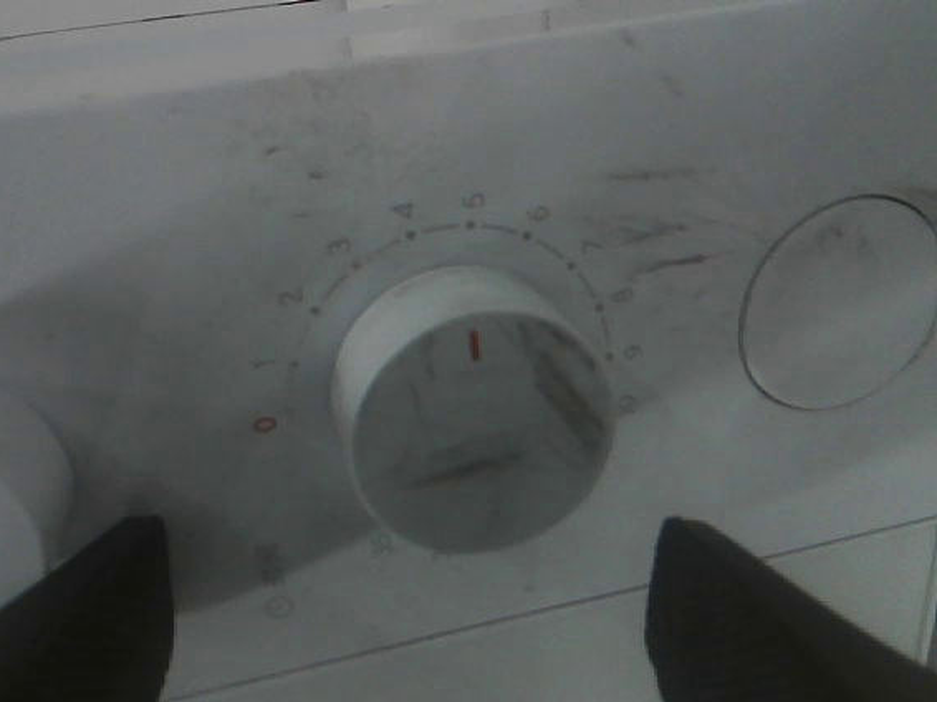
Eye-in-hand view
**Question:** What's the fingertip-to-target distance if the target is the numbered dial (m)? A rough figure will do.
**Answer:** 0.03 m.

**Question:** Relative to the claw's center line in the wrist camera, how far up or down is the round button (m)? A rough figure will do.
**Answer:** 0.04 m up.

**Question:** The round button, left or right of the fingertips, and how much (m)? A rough figure will do.
**Answer:** 0.07 m right.

**Question:** From the tips of the fingers, how far forward along the approach axis is the round button (m)? A rough figure will do.
**Answer:** 0.02 m.

